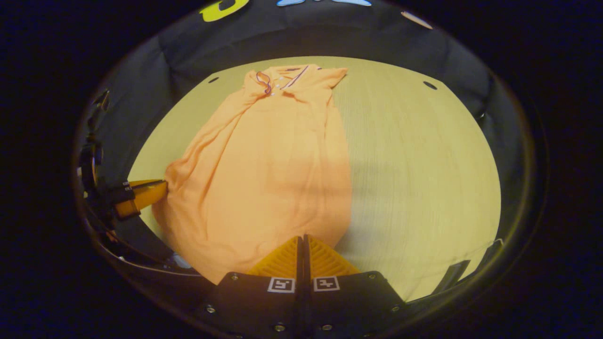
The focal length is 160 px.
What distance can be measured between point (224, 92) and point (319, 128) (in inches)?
14.06

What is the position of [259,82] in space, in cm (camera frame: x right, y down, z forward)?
(-11.2, -26.9, 31.7)

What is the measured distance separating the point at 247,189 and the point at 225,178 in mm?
43

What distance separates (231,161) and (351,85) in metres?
0.312

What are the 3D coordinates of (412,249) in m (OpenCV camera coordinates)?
(0.131, 0.103, 0.121)

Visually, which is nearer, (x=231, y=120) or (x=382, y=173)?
(x=382, y=173)

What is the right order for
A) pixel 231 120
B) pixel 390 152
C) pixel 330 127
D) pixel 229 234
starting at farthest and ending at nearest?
1. pixel 231 120
2. pixel 330 127
3. pixel 390 152
4. pixel 229 234

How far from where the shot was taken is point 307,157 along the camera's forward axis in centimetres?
19.4

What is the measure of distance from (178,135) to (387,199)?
461 mm

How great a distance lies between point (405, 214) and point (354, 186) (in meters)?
0.077

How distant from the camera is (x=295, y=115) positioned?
0.236 m

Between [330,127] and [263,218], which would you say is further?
[330,127]

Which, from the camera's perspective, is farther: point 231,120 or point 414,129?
point 231,120

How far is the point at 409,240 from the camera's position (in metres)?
0.128

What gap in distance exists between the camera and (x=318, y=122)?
217mm

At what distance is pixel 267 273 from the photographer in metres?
0.074

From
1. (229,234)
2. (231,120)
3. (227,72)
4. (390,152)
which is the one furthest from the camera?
(227,72)

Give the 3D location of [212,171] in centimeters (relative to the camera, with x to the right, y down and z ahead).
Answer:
(-13.7, -0.4, 20.3)

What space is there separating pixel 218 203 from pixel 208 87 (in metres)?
0.560

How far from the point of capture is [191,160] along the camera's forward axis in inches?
8.42

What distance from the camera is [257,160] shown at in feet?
0.665

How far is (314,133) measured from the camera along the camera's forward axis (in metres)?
0.210

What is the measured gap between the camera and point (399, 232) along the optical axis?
0.135 metres
